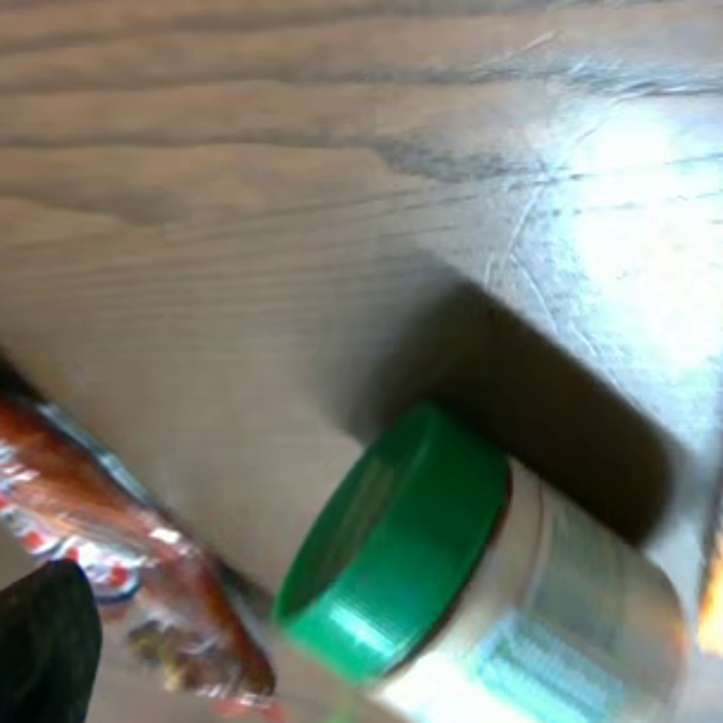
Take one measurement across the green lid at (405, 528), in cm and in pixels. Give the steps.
Real size ≈ 6.1 cm
Opposite edges: (316, 658), (471, 434)
Size in the image = sqrt((471 - 316)^2 + (658 - 434)^2) = 272 px
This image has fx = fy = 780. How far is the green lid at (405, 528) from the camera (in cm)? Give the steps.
Depth = focal length * real size / size in the image = 780 * 6.1 / 272 = 17.5 cm
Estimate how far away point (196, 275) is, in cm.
20.9
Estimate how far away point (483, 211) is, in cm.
17.2
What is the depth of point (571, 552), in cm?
17.9
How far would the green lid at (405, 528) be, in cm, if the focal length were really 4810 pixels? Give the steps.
Depth = focal length * real size / size in the image = 4810 * 6.1 / 272 = 107.9 cm
